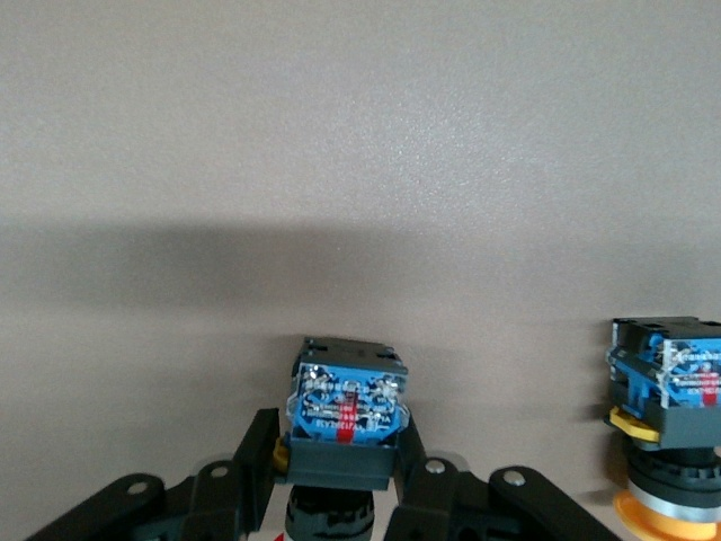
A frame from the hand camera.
Need depth of the yellow-capped twin button at [665, 452] from the camera.

That's 5.7 in.

Report the point-to-point distance between the yellow-capped twin button at [665, 452] and point [683, 27].

Approximately 5.6 in.

What's the camera's distance to point [88, 523]?

3.7 in or so.

How far away does point [312, 479] sit from the point where this was shot?

Depth: 5.3 in.

